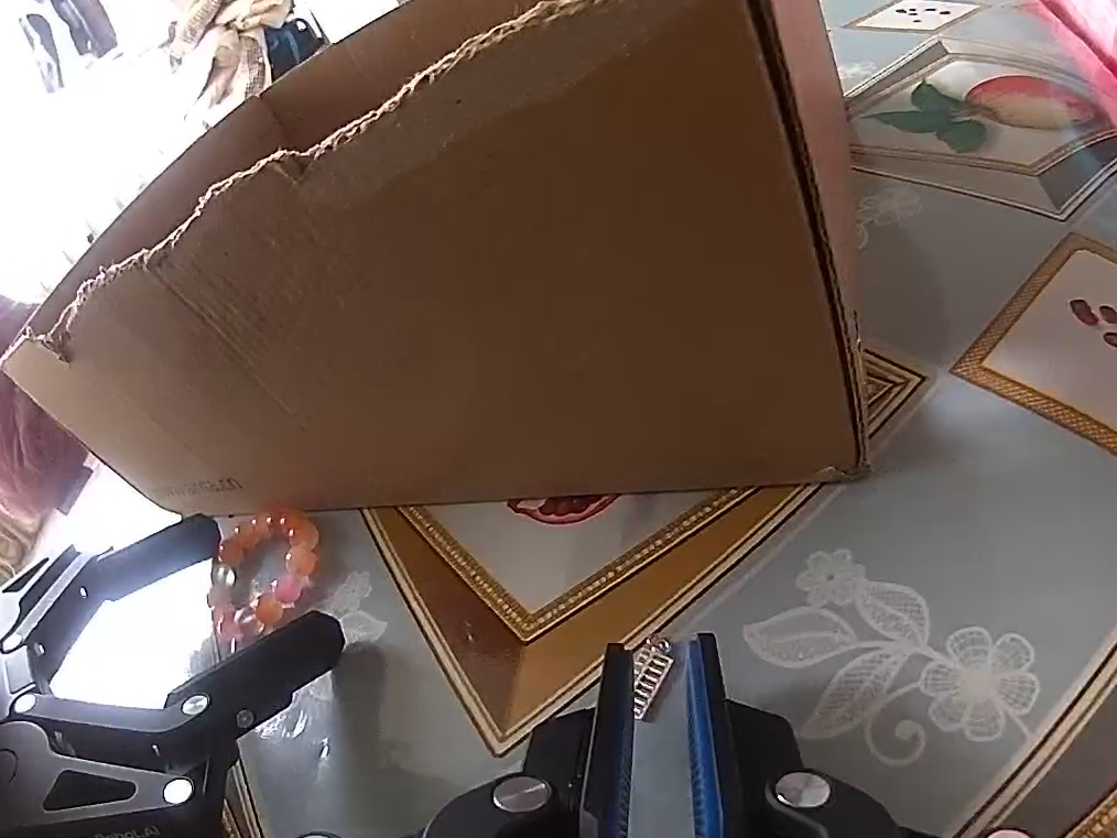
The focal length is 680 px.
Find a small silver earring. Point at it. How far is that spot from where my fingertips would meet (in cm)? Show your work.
Where the fingertips would meet: at (659, 687), depth ~ 12.9 cm
Small silver earring: at (652, 677), depth ~ 14.0 cm
Ahead = object depth - fingertip depth = 14.0 - 12.9 = 1.1 cm
Right of the fingertips ~ -0.1 cm
Down from the fingertips ~ 0.1 cm
Distance = sqrt(ahead**2 + right**2 + down**2) = sqrt(1.1**2 + (-0.1)**2 + 0.1**2) = 1.1 cm
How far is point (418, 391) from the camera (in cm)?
14.7
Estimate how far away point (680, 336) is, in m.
0.121
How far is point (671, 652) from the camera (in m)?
0.142
